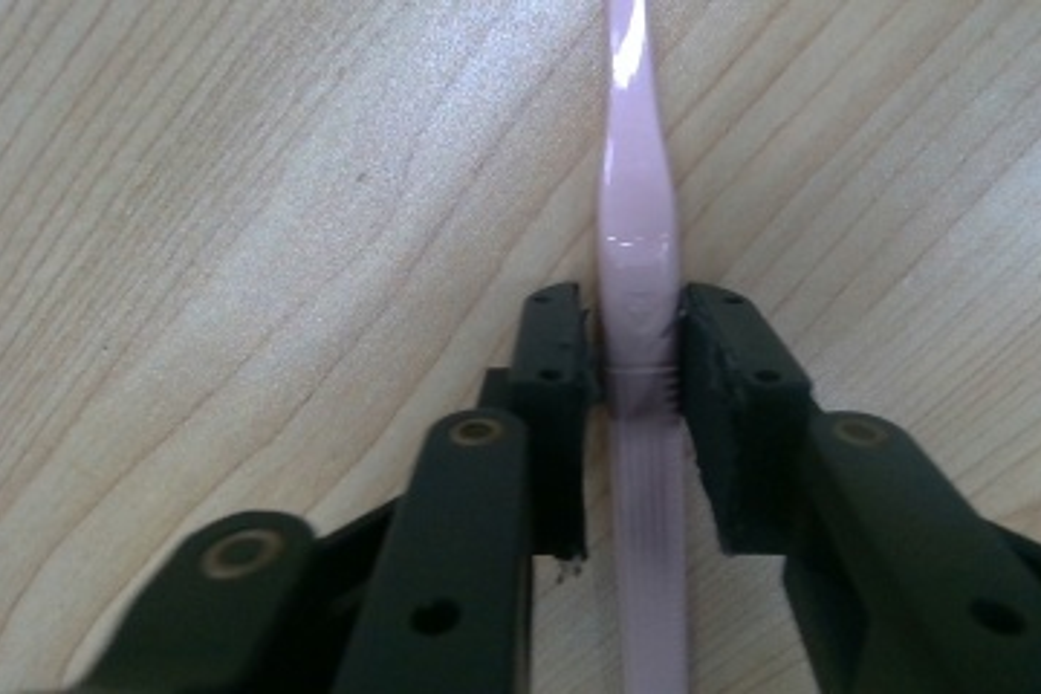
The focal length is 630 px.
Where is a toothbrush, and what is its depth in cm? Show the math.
Pixel: (637, 215)
Edge pixels: (610, 347), (676, 345)
Apparent size = √((676 - 610)² + (347 - 345)²) = 66 px
Real size ≈ 1.0 cm
Distance = focal length · real size / apparent size = 630 · 1.0 / 66 = 9.5 cm
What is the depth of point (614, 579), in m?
0.119
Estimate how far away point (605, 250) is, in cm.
9.3
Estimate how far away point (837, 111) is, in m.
0.102
